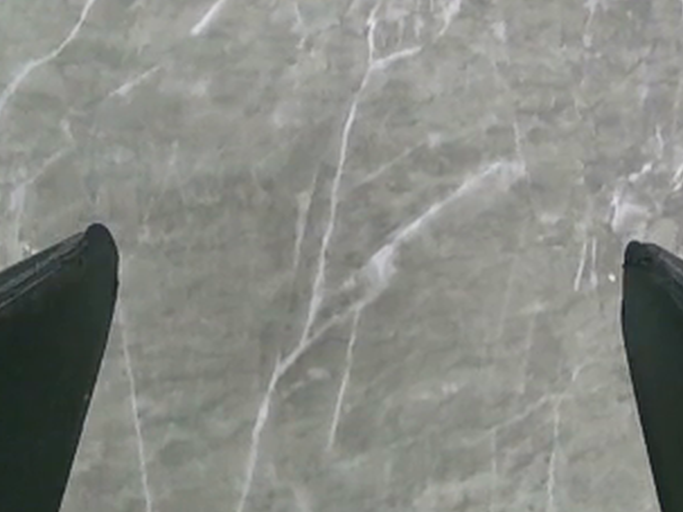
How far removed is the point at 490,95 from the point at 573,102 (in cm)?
4.9

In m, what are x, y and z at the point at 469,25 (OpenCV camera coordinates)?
(0.065, -0.116, 0.433)

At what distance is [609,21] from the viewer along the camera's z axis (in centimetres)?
46.5

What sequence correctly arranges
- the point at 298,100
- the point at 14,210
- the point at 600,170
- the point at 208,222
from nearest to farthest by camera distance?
1. the point at 14,210
2. the point at 208,222
3. the point at 298,100
4. the point at 600,170

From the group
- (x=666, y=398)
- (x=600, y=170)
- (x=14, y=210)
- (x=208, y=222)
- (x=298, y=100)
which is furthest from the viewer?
(x=600, y=170)

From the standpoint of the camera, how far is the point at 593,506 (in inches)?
15.83

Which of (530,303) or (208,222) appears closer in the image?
(208,222)

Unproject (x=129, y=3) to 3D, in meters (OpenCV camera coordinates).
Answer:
(-0.091, -0.109, 0.377)

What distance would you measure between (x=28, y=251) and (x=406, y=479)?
0.18m

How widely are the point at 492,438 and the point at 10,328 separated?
306 mm

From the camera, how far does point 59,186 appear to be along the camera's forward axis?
35.3 cm

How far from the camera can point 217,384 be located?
35.9cm

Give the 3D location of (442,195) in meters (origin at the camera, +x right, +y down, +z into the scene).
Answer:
(0.047, -0.029, 0.408)

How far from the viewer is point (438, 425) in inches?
15.17

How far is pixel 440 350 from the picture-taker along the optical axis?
393mm

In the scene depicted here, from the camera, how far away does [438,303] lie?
397 millimetres

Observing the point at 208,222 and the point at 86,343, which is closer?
the point at 86,343

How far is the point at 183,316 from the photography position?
1.179 ft

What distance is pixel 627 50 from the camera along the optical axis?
0.46 meters

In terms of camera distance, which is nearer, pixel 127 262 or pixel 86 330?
pixel 86 330

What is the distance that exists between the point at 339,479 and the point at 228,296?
86mm

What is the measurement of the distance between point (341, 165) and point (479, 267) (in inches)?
3.11

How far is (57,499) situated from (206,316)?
8.95 inches
